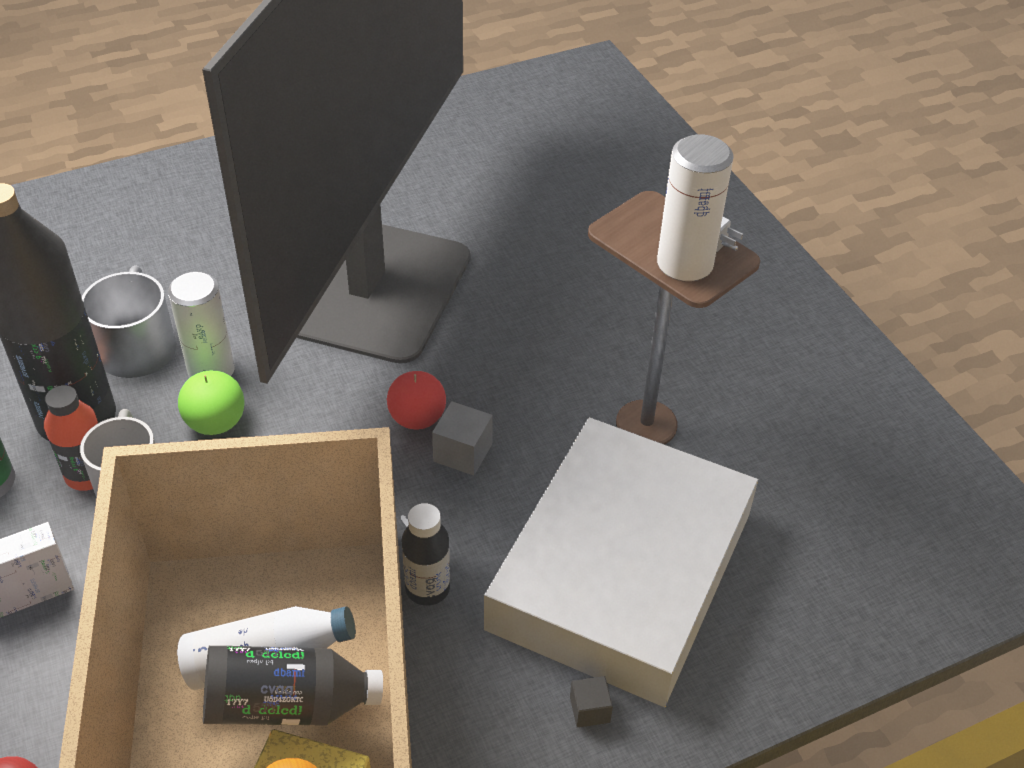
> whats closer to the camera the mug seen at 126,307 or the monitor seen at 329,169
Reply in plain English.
the monitor
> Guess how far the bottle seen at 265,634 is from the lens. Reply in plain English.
Somewhere near 1.12 metres.
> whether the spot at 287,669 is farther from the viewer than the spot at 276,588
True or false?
false
